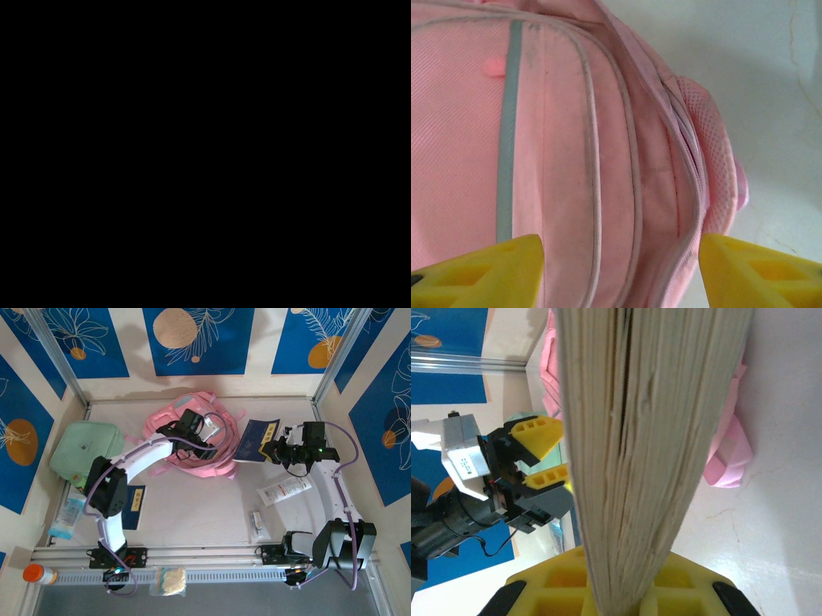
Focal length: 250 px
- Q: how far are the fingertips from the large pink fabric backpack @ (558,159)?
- About 8.0 cm
